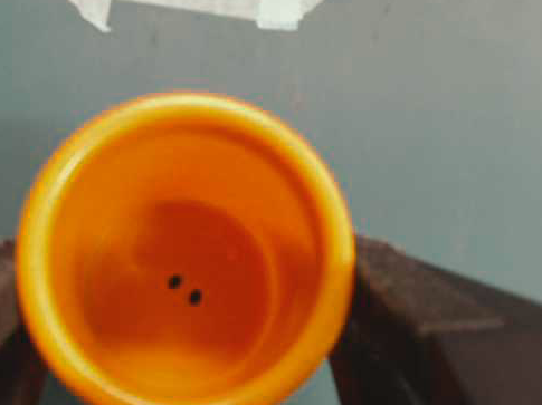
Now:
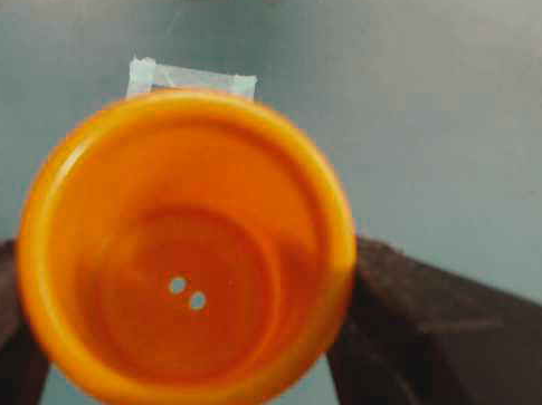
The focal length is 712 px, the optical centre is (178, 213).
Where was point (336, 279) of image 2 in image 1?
moved
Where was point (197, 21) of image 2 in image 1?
out of view
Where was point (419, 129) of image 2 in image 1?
out of view
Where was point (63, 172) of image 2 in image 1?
moved
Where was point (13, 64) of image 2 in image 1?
out of view
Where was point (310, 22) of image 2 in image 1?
out of view
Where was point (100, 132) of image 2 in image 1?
moved
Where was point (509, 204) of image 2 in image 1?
out of view
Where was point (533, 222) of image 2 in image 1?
out of view
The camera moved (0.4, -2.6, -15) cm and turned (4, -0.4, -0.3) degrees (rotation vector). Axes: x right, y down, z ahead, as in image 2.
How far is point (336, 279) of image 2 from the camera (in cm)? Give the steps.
Same point in image 1: it moved, so can't triangulate
Depth ~ 12.1 cm
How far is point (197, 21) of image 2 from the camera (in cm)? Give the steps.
Same point in image 1: out of view, so can't triangulate
Depth ~ 38.8 cm
